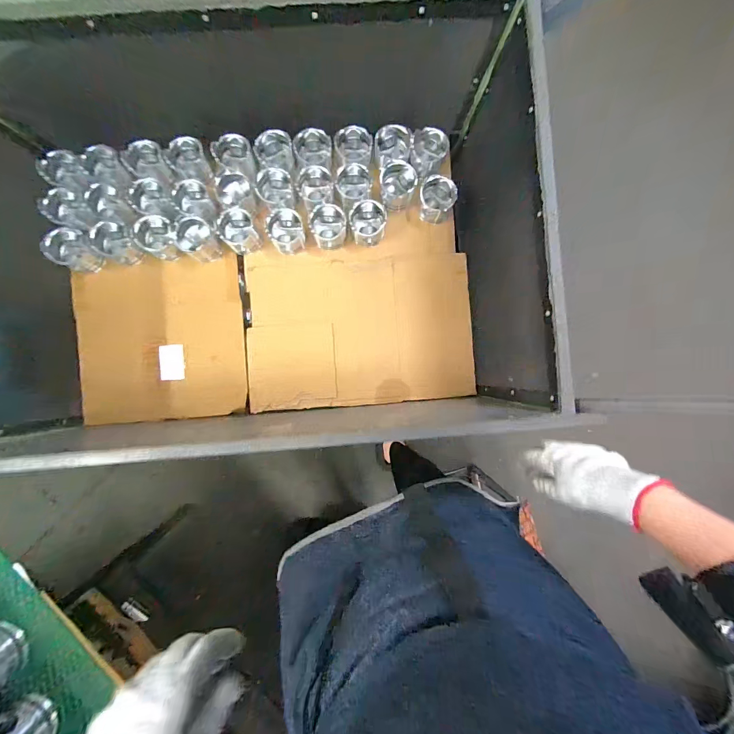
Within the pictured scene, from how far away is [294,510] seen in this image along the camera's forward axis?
3.800 ft

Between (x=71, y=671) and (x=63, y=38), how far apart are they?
119.0 cm

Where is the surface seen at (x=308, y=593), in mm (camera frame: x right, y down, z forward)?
(-85, 330, 497)

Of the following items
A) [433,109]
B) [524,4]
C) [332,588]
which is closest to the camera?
[332,588]

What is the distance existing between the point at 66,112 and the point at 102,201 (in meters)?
0.19

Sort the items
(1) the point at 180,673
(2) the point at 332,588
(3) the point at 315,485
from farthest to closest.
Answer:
(3) the point at 315,485, (2) the point at 332,588, (1) the point at 180,673

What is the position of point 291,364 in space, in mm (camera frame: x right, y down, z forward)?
(-202, -7, 913)

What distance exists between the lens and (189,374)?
2.931ft

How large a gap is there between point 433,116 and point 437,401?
69.5 centimetres

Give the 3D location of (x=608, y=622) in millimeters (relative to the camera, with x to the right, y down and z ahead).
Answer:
(478, 505, 674)

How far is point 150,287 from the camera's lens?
941 mm

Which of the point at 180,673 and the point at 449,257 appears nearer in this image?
the point at 180,673

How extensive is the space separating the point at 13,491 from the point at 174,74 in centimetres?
122.7

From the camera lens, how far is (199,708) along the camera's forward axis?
0.853 feet

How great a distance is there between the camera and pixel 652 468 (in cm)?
53.3

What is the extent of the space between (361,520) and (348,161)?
0.84 metres

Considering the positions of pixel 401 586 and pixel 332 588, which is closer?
pixel 401 586

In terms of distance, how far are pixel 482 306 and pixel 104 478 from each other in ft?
4.45

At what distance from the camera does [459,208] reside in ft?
3.19

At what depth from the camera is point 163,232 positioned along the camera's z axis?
864mm

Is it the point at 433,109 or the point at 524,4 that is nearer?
the point at 524,4

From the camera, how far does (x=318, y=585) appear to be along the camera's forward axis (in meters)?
0.49

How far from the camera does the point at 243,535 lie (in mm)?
1147
